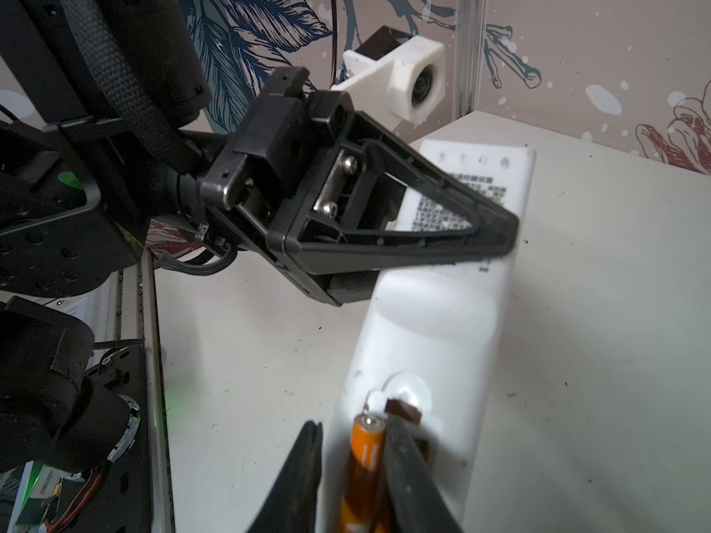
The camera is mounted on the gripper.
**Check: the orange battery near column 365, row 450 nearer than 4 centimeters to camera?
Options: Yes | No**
No

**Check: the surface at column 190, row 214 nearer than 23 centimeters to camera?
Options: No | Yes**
Yes

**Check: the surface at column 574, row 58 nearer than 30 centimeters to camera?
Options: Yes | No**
No

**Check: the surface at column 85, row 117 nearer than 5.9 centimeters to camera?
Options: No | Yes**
No

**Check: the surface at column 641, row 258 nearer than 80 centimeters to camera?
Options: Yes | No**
Yes

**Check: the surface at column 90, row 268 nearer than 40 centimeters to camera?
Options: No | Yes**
Yes

